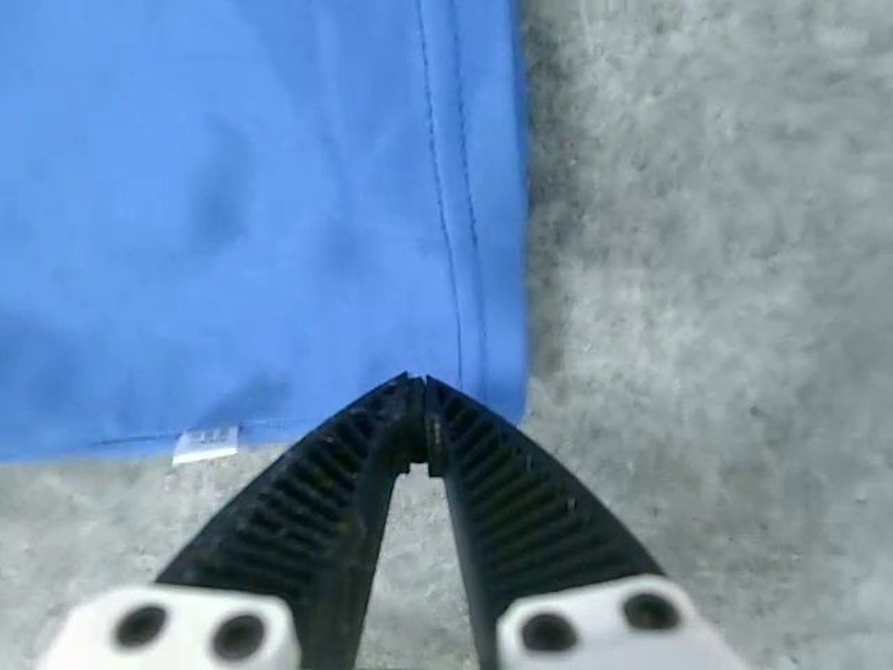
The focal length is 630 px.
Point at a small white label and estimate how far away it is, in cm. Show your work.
Location: (207, 444)
Opposite edges: (173, 450), (238, 438)
Span in the image = √((238 − 173)² + (450 − 438)²) = 66 px
Real span ≈ 1.9 cm
Distance from the camera = focal length × real span ÷ span in the image = 630 × 1.9 ÷ 66 = 18.1 cm
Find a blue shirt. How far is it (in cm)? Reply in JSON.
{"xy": [253, 196], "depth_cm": 14.9}
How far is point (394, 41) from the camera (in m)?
0.132
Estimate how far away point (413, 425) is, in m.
0.124
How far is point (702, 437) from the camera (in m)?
0.175
